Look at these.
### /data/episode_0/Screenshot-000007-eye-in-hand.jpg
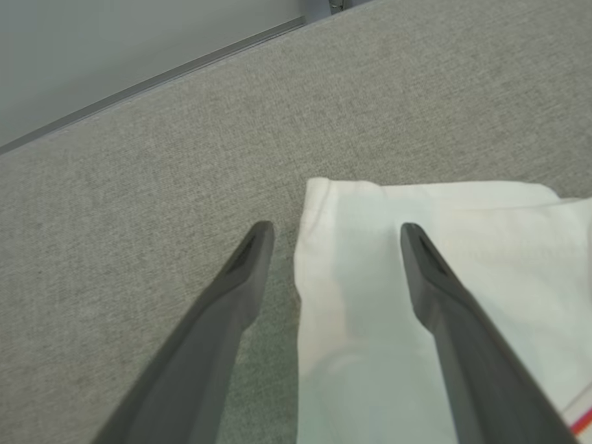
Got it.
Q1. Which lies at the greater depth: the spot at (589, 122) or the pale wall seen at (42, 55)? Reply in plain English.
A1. the pale wall seen at (42, 55)

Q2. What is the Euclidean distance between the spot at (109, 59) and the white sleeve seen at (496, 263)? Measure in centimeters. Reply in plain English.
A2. It's about 50.7 centimeters.

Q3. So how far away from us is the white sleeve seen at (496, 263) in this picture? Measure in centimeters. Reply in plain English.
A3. Its depth is about 11.1 centimeters.

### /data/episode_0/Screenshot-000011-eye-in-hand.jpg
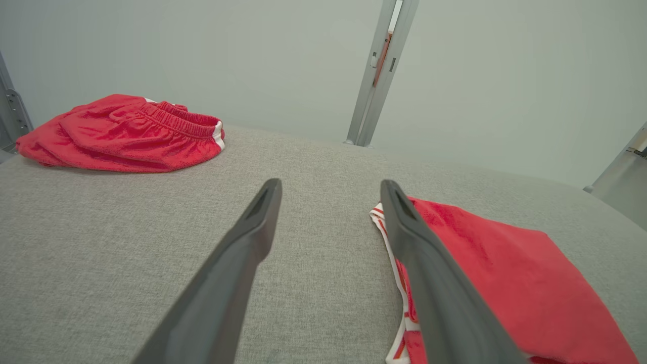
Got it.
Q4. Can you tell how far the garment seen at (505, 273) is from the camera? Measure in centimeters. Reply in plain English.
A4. I'd say 20.7 centimeters.

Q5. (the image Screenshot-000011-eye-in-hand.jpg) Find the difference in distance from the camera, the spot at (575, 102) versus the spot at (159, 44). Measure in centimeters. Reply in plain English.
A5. Estimated 11.6 centimeters.

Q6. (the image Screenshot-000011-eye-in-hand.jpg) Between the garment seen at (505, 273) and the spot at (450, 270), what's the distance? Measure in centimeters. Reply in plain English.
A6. Roughly 19.8 centimeters in a straight line.

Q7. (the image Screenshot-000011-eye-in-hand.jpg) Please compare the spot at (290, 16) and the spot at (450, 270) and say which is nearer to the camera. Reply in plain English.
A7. That would be the spot at (450, 270).

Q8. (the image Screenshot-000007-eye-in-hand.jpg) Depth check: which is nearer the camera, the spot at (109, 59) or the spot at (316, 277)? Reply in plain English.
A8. The spot at (316, 277), I think.

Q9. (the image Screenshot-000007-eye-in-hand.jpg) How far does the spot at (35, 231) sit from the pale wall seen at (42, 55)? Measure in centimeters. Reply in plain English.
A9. approx 36.7 centimeters

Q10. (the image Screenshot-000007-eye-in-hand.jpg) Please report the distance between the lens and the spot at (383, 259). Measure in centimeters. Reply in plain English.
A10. That's 11.9 centimeters.

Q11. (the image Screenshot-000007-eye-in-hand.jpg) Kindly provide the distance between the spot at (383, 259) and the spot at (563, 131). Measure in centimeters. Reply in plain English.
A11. Straight line: 9.5 centimeters.

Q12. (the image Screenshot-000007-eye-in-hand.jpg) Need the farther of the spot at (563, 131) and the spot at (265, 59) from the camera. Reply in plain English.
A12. I think the spot at (265, 59).

